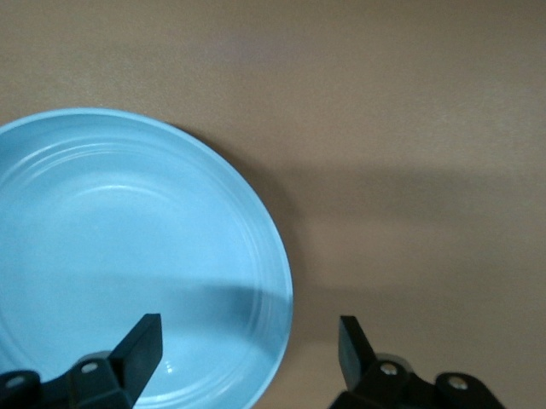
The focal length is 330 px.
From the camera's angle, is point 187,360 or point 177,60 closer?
point 177,60

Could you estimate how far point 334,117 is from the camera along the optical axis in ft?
0.600

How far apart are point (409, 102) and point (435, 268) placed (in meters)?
0.099

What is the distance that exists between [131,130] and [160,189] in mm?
34

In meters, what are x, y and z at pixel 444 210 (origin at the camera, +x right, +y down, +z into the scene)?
(0.099, 0.002, 0.192)

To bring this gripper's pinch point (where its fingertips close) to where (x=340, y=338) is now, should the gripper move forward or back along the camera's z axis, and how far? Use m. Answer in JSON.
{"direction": "back", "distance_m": 0.020}

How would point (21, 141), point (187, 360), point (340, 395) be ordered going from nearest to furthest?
point (340, 395) < point (21, 141) < point (187, 360)

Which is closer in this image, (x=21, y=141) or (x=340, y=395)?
(x=340, y=395)

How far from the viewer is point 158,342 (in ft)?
0.487

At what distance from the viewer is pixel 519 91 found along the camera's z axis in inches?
7.14

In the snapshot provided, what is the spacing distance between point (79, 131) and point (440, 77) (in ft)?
0.638

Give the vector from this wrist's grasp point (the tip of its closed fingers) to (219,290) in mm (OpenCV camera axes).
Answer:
(-22, -10, 29)

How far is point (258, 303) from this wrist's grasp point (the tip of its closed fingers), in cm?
2.8

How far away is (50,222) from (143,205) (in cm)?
5.4

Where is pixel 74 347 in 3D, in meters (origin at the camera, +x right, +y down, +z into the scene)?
(-0.121, 0.085, 0.197)

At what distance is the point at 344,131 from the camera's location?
0.184m

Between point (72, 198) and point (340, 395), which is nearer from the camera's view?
point (340, 395)

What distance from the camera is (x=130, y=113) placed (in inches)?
6.27

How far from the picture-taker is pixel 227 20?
0.572ft

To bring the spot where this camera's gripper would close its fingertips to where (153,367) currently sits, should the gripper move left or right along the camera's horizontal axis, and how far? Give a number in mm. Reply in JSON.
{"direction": "left", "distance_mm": 42}

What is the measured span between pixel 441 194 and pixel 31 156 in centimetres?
22.6

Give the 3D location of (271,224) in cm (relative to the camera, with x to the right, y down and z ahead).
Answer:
(-0.2, 1.0, 17.6)

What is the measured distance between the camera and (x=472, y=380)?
3.85 inches

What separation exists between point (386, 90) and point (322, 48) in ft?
0.139

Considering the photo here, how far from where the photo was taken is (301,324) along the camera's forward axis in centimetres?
20.4

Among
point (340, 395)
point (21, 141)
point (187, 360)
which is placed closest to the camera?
point (340, 395)

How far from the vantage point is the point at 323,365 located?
0.684 ft
